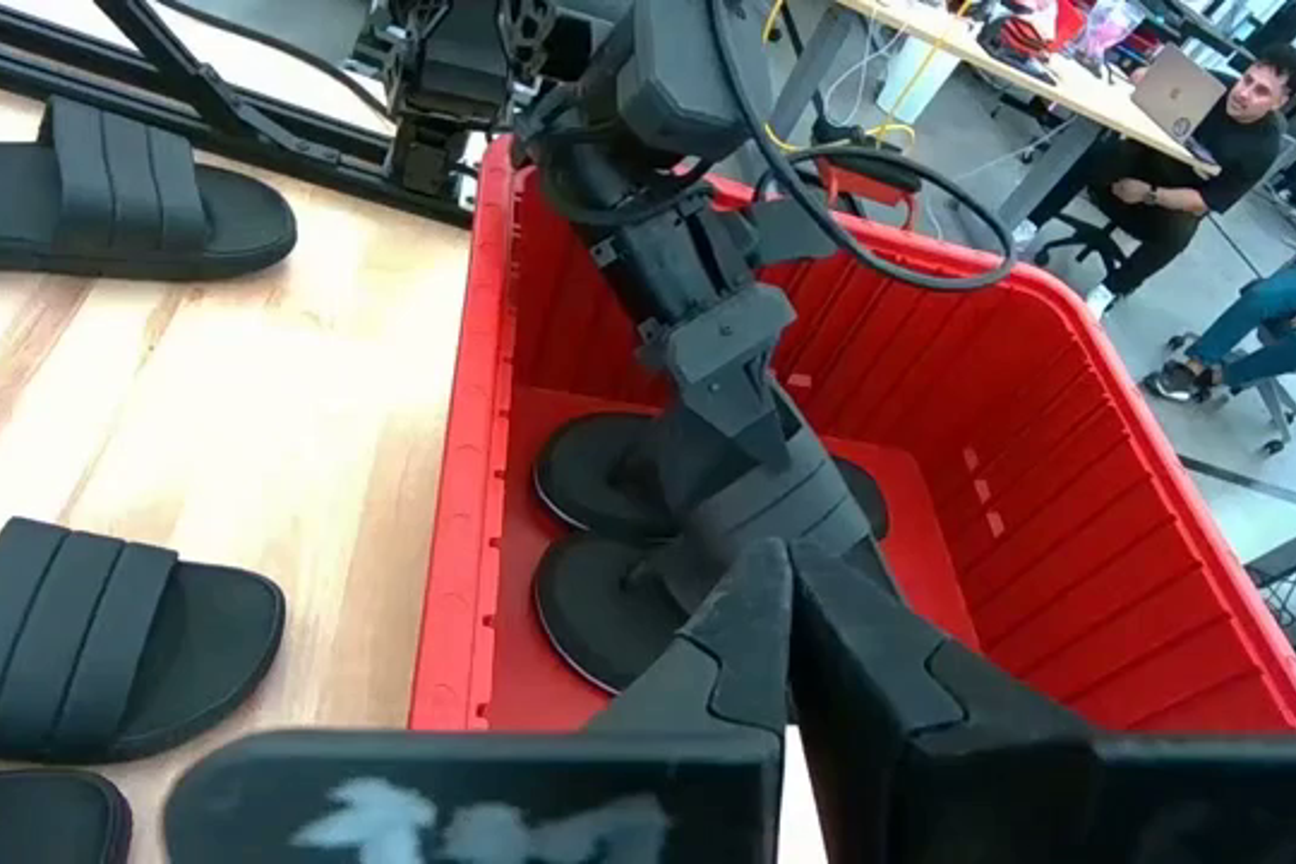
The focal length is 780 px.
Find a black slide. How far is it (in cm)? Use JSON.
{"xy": [109, 639], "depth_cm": 34.0}
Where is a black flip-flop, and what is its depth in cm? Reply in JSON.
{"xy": [18, 817], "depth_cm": 31.1}
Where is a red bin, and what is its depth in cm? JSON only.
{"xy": [1057, 553], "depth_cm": 54.3}
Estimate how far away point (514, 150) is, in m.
0.403
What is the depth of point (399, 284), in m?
0.616
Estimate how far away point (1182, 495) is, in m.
0.466
